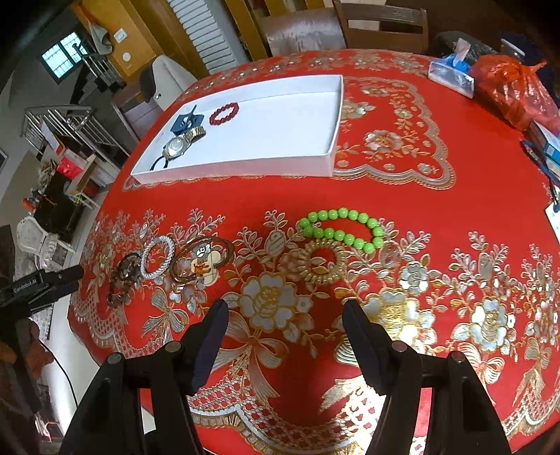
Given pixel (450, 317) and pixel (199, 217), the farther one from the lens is pixel (199, 217).
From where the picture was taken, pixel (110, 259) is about 27.3 cm away.
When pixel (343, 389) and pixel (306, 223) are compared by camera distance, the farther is pixel (306, 223).
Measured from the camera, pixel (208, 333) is 8.8 cm away.
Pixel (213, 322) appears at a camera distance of 9.7 cm.
